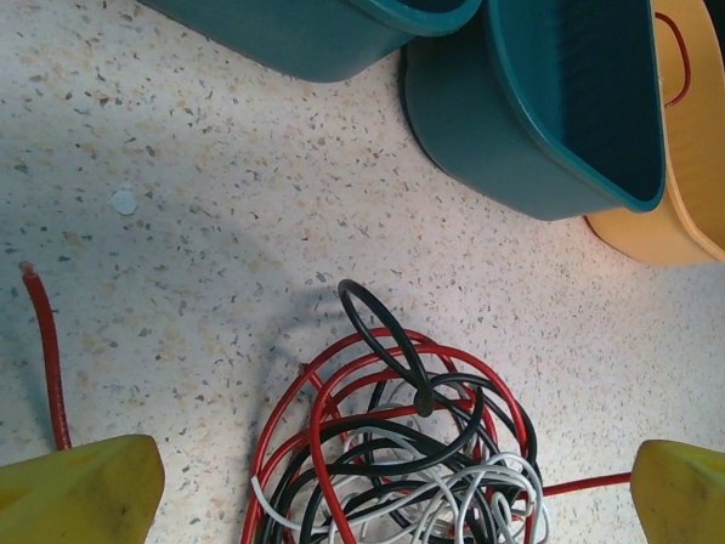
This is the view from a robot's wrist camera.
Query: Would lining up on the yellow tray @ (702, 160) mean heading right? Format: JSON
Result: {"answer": true}
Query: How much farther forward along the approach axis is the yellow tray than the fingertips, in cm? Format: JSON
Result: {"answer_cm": 35.1}
